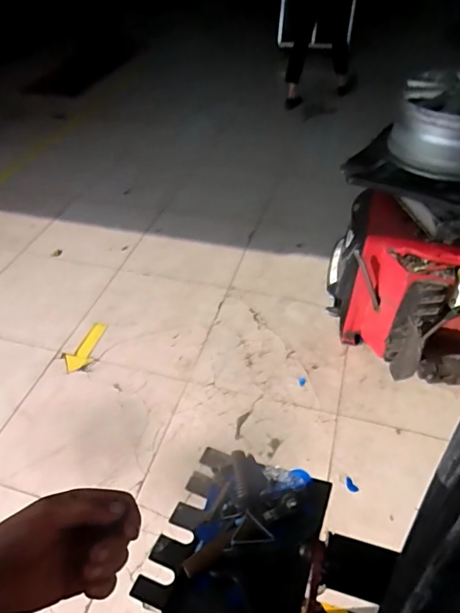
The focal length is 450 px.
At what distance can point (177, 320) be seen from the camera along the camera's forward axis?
212.1 cm

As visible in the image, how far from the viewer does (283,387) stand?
5.971 feet

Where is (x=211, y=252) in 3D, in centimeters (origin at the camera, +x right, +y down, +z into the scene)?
(-10.4, -29.7, 254.7)

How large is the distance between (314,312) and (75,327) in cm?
110.4

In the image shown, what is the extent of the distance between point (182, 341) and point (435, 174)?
1175mm

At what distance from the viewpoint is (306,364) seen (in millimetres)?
1904

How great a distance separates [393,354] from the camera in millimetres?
1751

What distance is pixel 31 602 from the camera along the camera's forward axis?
33.2 centimetres

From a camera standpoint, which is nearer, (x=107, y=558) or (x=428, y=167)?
(x=107, y=558)

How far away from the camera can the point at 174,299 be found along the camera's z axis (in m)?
2.221

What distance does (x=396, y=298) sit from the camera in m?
1.704

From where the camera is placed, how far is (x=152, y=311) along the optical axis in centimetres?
214.8

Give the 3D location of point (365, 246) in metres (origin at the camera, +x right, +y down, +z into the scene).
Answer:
(0.493, -0.215, 1.681)

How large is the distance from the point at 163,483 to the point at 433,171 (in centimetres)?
137.1

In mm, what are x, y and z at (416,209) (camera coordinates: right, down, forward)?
(608, -314, 1525)

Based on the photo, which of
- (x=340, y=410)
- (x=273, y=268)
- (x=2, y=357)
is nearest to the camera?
(x=340, y=410)

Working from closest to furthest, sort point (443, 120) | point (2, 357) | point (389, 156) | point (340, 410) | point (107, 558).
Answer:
point (107, 558)
point (443, 120)
point (389, 156)
point (340, 410)
point (2, 357)

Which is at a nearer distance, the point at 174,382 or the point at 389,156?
the point at 389,156

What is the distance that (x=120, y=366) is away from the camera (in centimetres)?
193.6

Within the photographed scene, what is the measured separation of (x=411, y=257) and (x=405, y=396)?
533 millimetres

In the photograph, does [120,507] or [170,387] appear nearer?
[120,507]

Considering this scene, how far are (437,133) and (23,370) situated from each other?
1765mm

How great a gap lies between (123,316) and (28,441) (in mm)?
694
